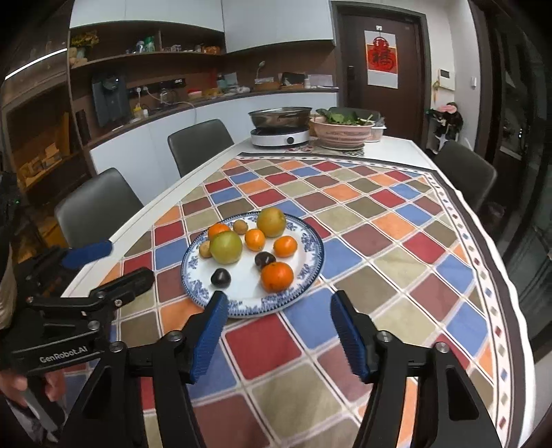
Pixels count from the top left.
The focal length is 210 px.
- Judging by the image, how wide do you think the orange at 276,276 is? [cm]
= 4.0
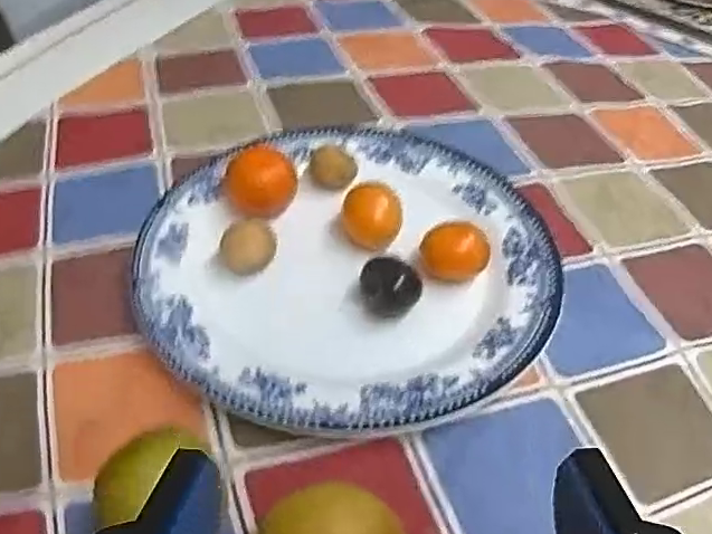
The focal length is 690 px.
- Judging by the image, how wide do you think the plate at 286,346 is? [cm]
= 21.4
